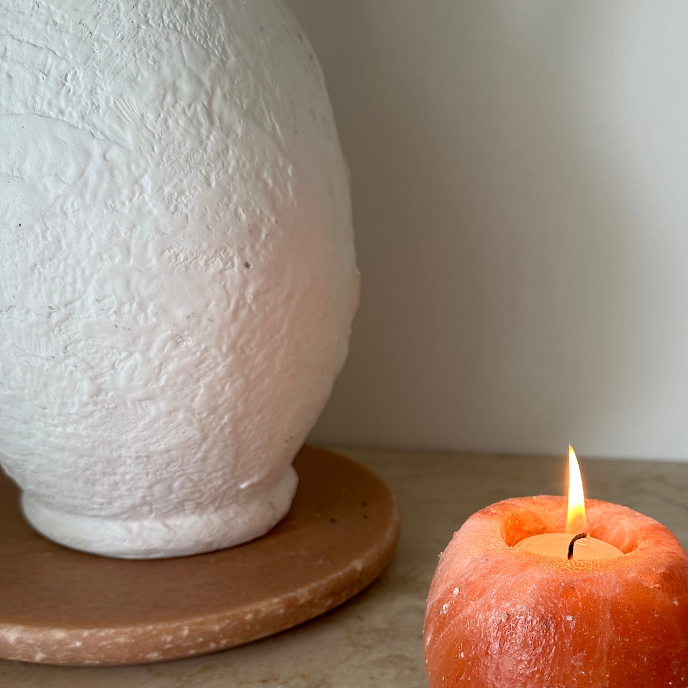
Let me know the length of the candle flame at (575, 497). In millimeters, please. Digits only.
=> 27
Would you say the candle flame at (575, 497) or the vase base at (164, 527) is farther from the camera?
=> vase base
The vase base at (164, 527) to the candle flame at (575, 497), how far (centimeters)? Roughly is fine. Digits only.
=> 17
